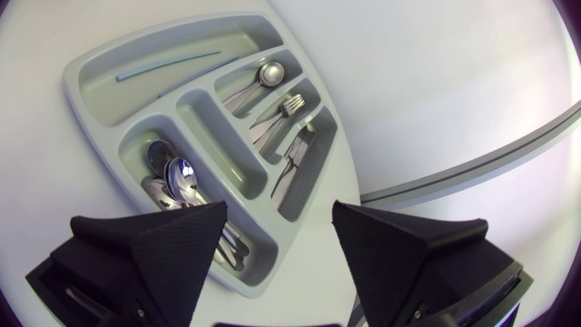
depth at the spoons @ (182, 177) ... 163 millimetres
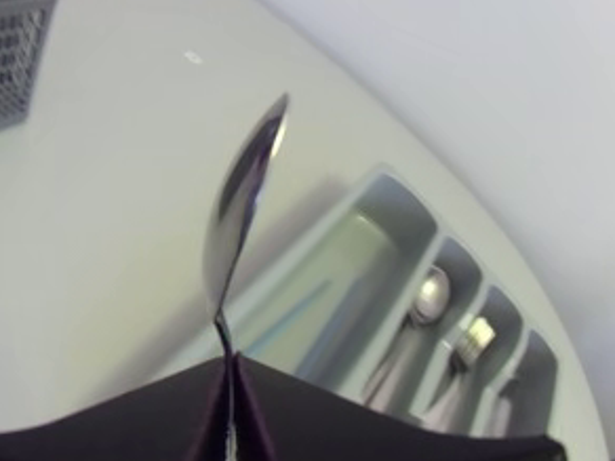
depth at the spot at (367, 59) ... 702 millimetres
